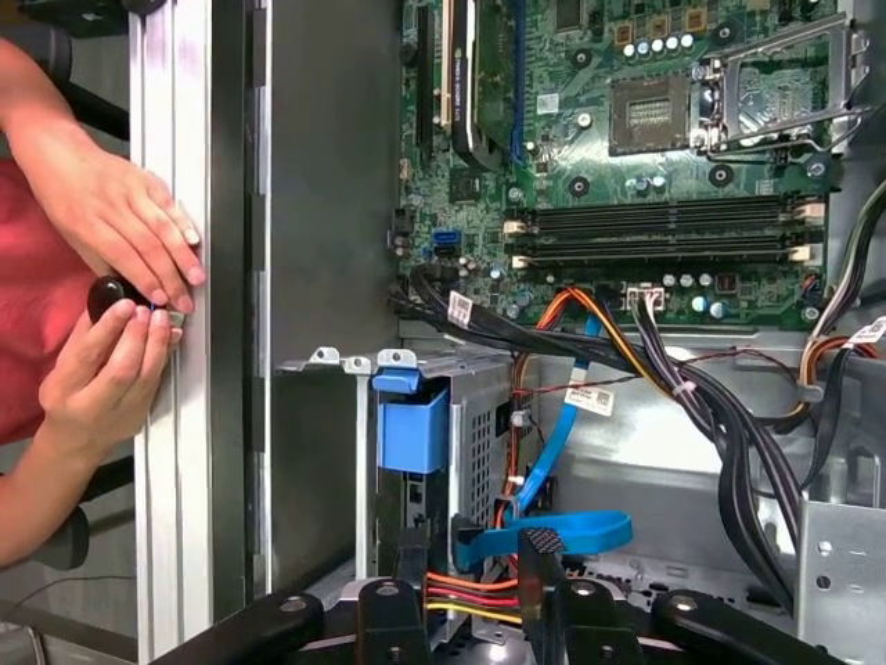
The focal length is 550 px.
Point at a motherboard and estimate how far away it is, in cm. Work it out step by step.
Position in the image: (626, 151)
Opposite edges: (401, 156), (834, 165)
Span in pixels = sqrt((834 - 401)^2 + (165 - 156)^2) = 433 px
Actual span: about 24.9 cm
Depth = focal length * actual span / span in pixels = 550 * 24.9 / 433 = 31.6 cm
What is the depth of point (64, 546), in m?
0.65
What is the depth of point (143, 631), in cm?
51.8
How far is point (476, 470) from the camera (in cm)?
24.6
